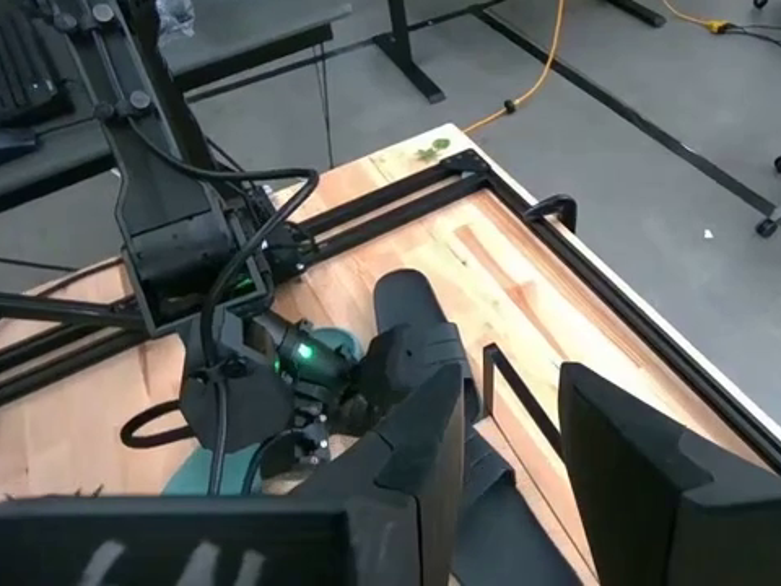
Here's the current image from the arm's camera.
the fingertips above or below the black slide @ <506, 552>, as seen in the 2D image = above
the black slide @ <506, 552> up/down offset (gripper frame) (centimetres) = 30 down
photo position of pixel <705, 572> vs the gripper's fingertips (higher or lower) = lower
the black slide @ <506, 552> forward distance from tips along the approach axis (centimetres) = 23
